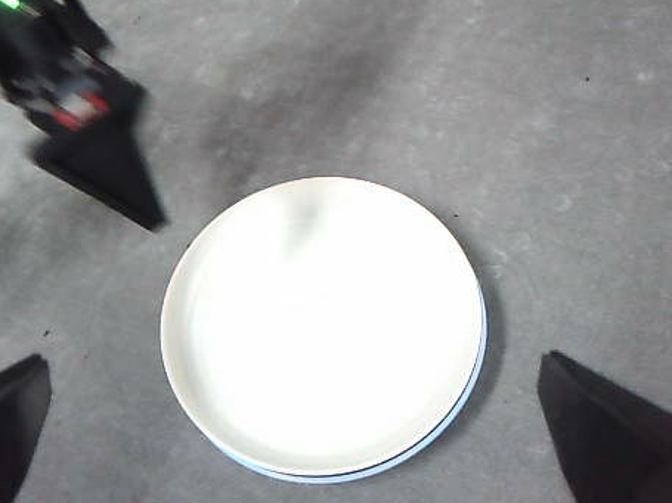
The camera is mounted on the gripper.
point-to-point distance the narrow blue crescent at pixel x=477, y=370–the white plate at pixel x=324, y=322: 11 cm
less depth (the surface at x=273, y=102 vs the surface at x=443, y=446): the surface at x=443, y=446
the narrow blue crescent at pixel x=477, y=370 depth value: 40 cm
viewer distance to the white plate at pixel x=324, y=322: 45 cm
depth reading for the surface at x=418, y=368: 42 cm
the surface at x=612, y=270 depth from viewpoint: 44 cm
